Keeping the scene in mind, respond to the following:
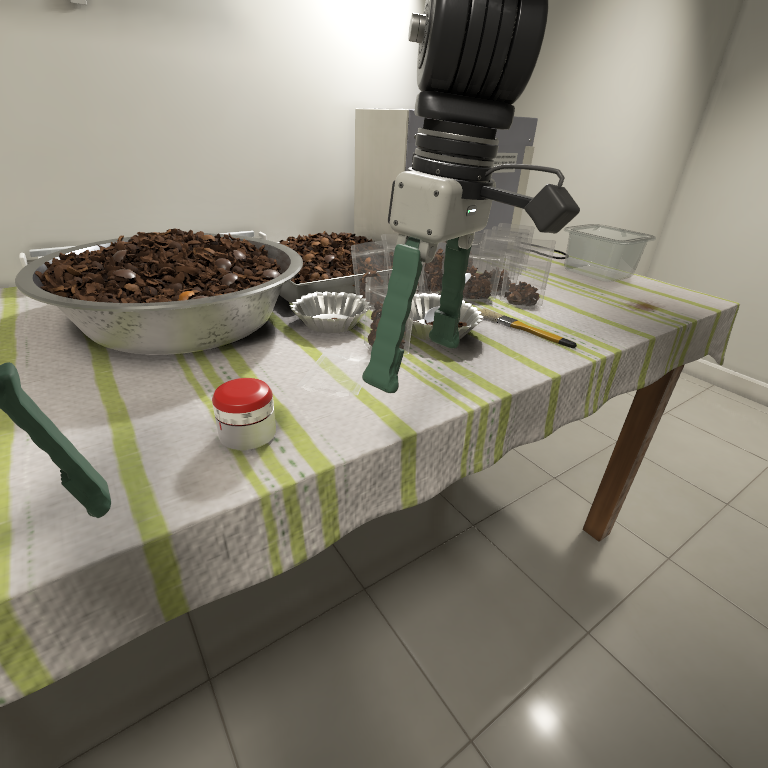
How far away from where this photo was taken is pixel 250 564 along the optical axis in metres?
0.443

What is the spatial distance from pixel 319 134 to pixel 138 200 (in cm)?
44.9

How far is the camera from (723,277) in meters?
2.094

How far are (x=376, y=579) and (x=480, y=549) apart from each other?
324 millimetres

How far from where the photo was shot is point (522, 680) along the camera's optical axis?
0.999 meters

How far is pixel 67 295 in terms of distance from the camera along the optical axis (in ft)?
2.020

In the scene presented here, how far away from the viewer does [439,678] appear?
99.5cm

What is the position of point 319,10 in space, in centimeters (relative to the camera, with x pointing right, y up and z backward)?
(-14.1, 81.5, -96.5)

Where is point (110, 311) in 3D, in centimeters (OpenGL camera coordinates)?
(-35.1, 9.3, -56.7)

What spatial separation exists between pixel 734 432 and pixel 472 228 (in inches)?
82.43

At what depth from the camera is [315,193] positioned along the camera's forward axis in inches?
44.94

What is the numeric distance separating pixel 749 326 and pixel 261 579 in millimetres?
2477

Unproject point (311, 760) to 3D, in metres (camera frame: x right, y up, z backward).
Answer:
(-0.141, -0.730, -0.858)

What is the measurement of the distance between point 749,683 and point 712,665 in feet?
0.238

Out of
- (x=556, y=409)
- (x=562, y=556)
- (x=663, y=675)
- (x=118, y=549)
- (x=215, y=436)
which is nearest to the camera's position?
(x=118, y=549)

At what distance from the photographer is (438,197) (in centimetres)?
31.7

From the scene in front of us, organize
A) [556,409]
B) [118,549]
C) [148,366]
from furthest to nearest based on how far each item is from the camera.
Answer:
[556,409] → [148,366] → [118,549]

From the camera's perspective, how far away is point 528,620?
112.1 cm

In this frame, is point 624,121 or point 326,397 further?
point 624,121

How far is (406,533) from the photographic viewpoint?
1342 mm

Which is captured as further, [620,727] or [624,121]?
[624,121]

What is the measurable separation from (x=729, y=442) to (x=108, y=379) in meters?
2.182

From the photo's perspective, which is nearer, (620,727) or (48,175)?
(48,175)
